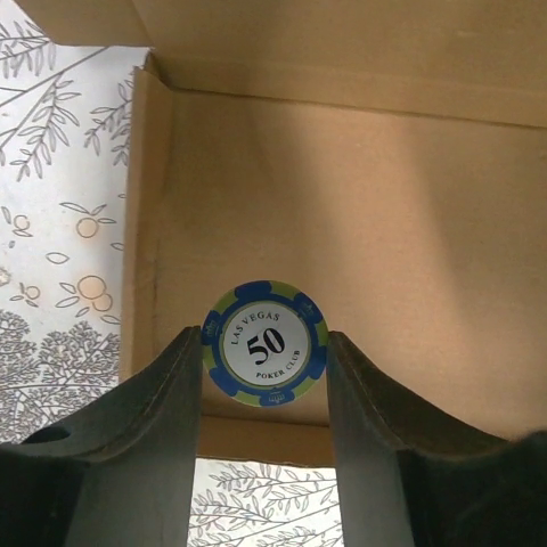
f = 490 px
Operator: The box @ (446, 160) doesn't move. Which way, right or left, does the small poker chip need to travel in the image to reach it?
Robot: right
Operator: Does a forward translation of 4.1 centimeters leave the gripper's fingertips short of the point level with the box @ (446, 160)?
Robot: yes
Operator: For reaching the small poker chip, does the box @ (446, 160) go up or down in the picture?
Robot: down
